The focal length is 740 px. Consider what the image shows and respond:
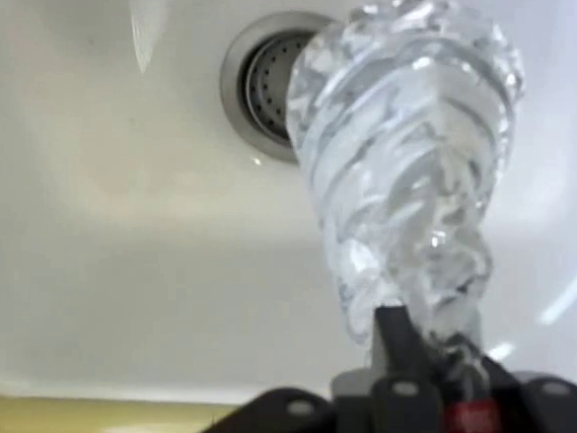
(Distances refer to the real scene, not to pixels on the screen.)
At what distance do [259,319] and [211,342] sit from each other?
38 millimetres

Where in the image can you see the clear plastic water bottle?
(415, 154)

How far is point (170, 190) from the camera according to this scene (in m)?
0.578

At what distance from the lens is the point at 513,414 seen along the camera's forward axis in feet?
0.396

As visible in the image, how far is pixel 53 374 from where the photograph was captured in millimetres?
507

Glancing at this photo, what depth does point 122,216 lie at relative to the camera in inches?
23.06

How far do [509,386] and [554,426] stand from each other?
1.4 cm

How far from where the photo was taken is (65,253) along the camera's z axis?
0.572 metres

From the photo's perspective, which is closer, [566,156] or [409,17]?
[409,17]

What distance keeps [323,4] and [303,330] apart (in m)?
0.217

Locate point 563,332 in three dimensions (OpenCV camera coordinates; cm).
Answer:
(17.3, 7.3, 46.7)

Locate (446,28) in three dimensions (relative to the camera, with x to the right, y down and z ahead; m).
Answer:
(0.037, -0.043, 0.178)

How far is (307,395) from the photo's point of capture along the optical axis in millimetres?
121

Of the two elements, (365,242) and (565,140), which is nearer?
(365,242)

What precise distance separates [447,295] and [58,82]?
441 millimetres

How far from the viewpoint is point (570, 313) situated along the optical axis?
1.554 feet

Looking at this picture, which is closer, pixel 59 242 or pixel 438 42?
pixel 438 42

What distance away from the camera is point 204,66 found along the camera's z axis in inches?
20.62
